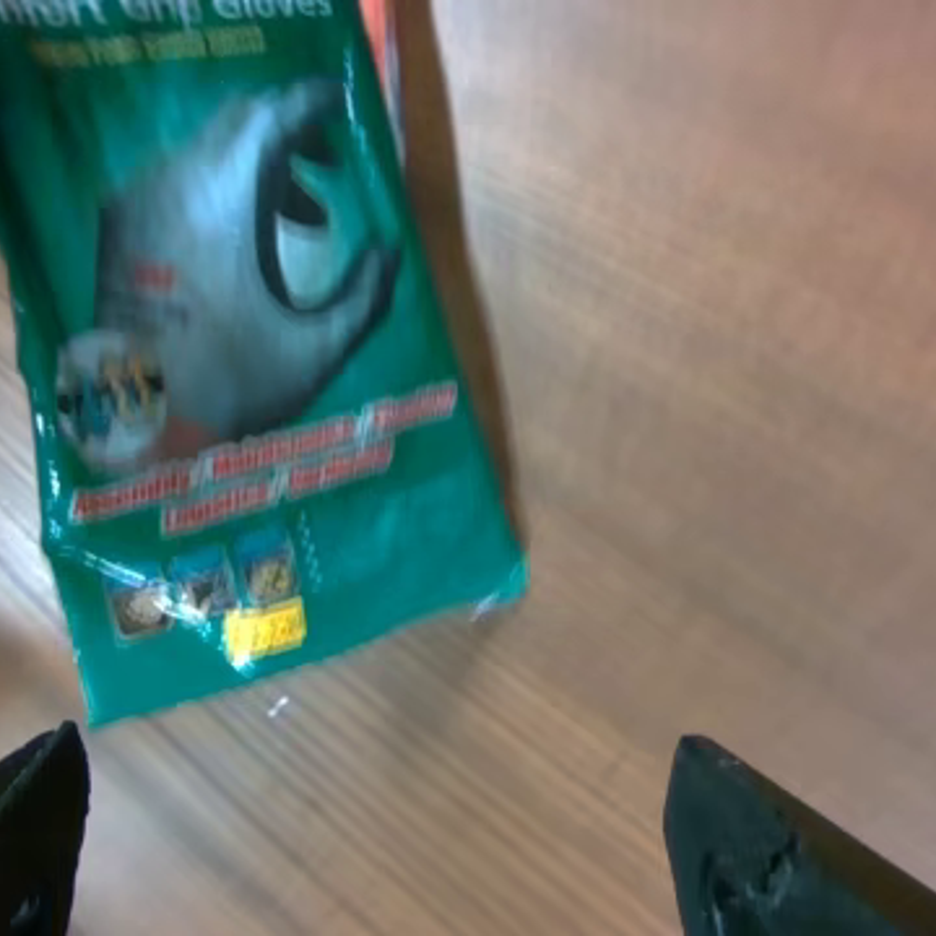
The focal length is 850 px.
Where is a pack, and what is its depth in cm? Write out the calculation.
Location: (167, 131)
Edges: (19, 365), (421, 257)
Apparent size = √((421 - 19)² + (365 - 257)²) = 416 px
Real size ≈ 11.9 cm
Depth = focal length × real size / apparent size = 850 × 11.9 / 416 = 24.3 cm
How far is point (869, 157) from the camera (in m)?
0.239
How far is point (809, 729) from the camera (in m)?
0.243
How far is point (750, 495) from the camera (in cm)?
25.0
